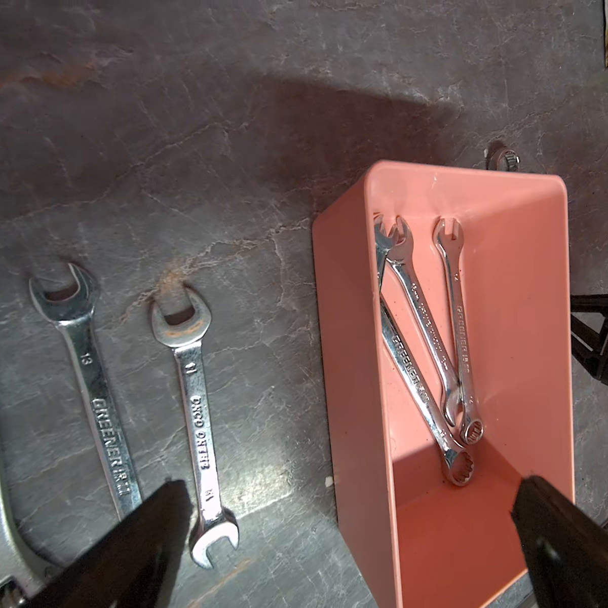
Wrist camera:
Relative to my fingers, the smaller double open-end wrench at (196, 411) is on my left.
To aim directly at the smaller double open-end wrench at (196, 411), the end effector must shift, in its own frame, down.
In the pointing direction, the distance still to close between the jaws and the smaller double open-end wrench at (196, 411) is 3.2 inches.
